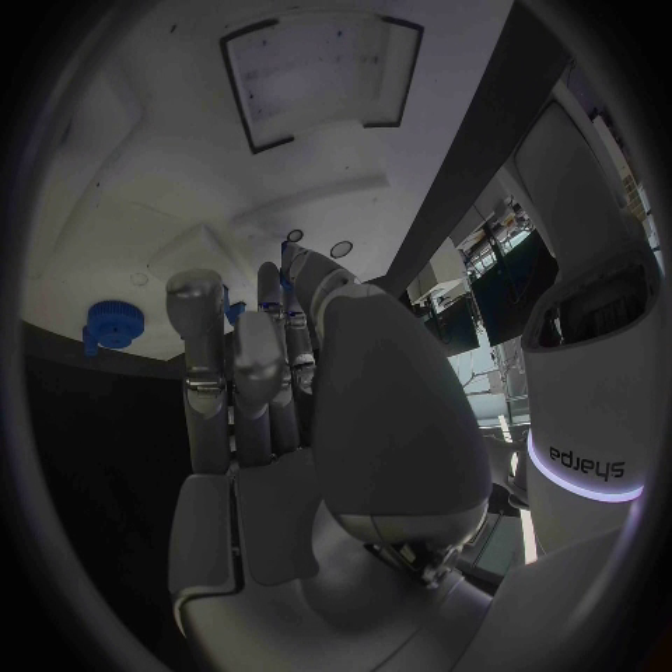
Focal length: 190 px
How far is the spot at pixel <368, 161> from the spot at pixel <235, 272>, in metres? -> 0.122
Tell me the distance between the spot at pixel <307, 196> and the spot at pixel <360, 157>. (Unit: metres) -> 0.038
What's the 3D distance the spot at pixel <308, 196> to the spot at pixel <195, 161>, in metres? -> 0.068
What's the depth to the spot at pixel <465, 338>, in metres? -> 1.406
